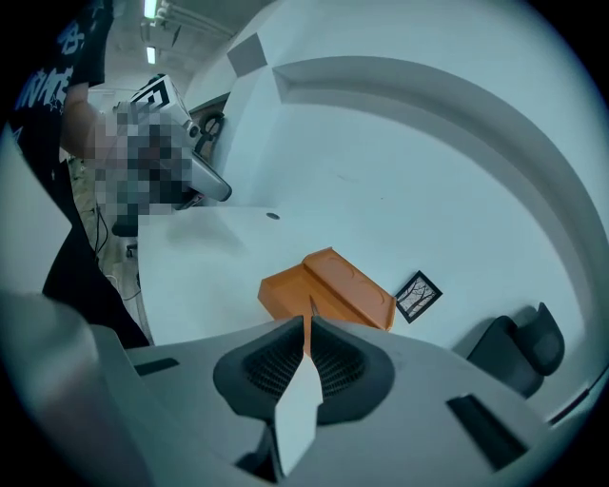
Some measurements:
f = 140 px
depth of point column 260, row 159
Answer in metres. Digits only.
0.794
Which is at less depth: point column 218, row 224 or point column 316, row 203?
point column 218, row 224
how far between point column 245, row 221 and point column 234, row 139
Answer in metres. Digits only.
0.501
